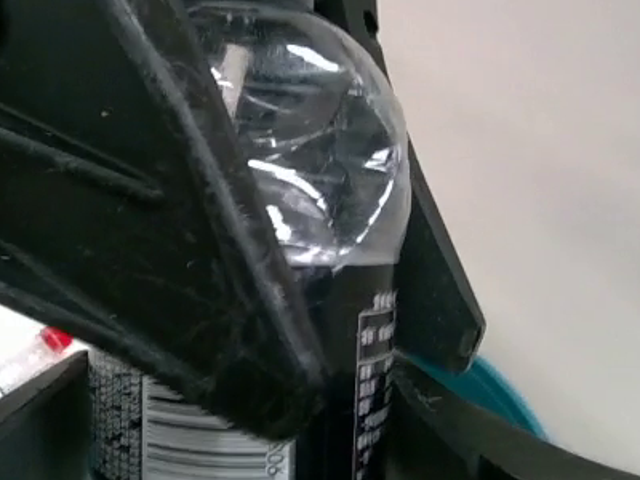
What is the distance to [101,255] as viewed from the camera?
3.65 inches

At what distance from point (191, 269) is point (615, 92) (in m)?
0.550

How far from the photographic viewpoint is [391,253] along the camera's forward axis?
110mm

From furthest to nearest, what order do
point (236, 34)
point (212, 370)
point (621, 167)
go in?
point (621, 167), point (236, 34), point (212, 370)

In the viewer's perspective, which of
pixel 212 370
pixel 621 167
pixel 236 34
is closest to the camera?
pixel 212 370

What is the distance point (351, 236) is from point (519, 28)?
22.24 inches

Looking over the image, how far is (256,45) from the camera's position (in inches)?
4.21

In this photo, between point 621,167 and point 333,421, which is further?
point 621,167

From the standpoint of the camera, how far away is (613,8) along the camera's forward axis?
539 millimetres

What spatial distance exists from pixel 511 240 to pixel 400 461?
23.20 inches

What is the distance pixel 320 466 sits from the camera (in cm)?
10.1

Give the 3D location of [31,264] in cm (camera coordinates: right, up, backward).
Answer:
(-4.7, -0.4, -9.8)

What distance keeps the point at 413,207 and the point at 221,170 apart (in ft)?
0.200

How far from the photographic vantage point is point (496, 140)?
25.83 inches

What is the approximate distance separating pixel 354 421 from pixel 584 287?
1.882ft

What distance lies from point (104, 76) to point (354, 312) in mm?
52

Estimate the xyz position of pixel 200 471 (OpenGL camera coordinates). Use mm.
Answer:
(-19, -37, -97)

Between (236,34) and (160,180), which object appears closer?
(160,180)

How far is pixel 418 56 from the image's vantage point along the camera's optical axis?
0.703 m

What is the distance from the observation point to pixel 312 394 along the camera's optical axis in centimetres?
8.2

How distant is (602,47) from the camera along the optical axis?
0.553m

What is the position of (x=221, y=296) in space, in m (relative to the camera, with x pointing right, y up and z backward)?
(-0.013, -0.008, -0.084)
